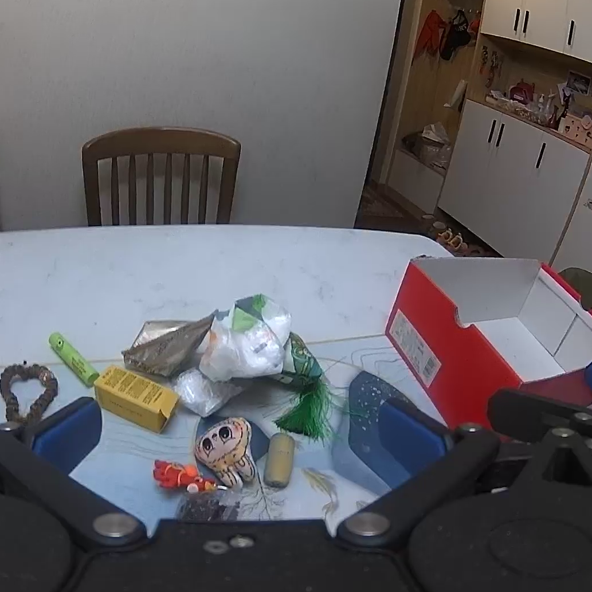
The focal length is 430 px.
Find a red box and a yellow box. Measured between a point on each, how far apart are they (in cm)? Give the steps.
Red box: at (492, 349), depth ≈ 34.9 cm
Yellow box: at (136, 398), depth ≈ 36.2 cm
Difference in the image plane ≈ 32.9 cm
Depth difference = 36.2 - 34.9 = 1.3 cm
Distance = sqrt(difference in the image plane^2 + depth difference^2) = sqrt(32.9^2 + 1.3^2) = 32.9 cm
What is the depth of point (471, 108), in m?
2.225
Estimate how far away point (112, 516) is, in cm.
6.1
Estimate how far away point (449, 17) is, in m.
2.431
